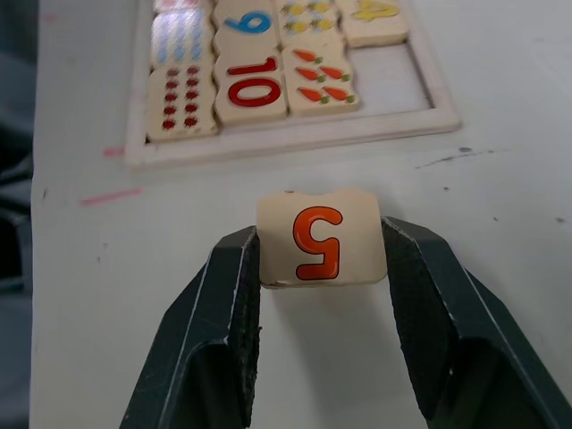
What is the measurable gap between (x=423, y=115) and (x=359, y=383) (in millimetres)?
99

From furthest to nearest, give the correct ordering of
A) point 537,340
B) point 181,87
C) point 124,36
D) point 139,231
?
1. point 124,36
2. point 181,87
3. point 139,231
4. point 537,340

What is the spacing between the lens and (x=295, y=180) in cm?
12.9

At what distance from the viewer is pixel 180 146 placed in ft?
0.439

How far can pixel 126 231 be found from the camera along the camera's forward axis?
4.88 inches

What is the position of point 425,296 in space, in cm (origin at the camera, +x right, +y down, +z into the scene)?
(2.7, 1.6, 6.8)

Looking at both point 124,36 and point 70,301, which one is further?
point 124,36

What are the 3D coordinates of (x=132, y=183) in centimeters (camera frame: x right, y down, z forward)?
(-5.8, -1.1, 13.2)

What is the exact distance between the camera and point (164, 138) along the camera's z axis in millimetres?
134

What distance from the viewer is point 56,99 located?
0.154 m

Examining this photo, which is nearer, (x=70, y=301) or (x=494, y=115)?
(x=70, y=301)

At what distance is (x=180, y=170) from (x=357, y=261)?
76mm

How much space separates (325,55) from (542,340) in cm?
12.7

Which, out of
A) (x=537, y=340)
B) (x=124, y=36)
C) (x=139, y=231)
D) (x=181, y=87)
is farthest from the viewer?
(x=124, y=36)

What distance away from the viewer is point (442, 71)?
146 millimetres

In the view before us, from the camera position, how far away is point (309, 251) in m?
0.097

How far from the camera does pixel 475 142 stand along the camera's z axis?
13.1 centimetres

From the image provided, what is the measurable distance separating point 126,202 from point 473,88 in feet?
0.474

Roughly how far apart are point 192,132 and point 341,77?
64 mm

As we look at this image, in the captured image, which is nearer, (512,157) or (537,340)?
(537,340)

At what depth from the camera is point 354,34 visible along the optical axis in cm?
15.1

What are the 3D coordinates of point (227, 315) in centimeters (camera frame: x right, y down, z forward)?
(-1.0, 1.8, 6.2)

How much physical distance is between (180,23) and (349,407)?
0.171 metres
